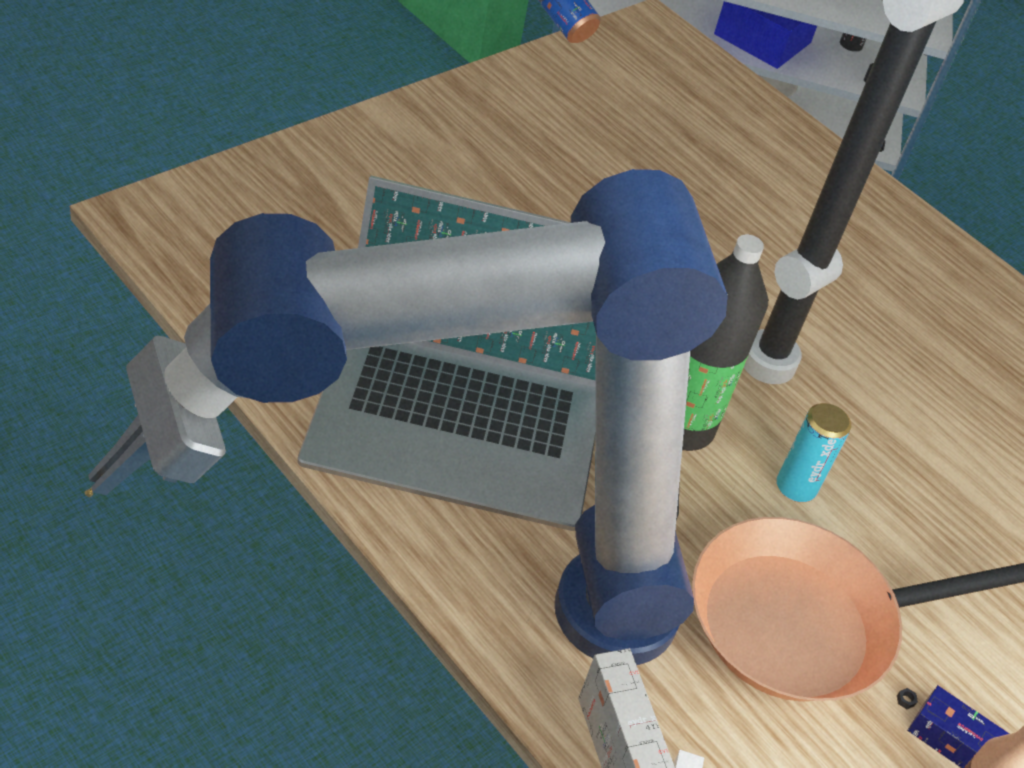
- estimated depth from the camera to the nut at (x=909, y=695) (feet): 5.0
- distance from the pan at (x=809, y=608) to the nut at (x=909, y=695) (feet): 0.5
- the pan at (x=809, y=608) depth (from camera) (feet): 5.2
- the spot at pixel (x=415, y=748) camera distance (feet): 7.2
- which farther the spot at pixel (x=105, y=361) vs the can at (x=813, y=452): spot at pixel (x=105, y=361)
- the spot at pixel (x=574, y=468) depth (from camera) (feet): 5.4
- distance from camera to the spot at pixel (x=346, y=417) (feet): 5.4
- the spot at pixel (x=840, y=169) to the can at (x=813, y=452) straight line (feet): 1.1
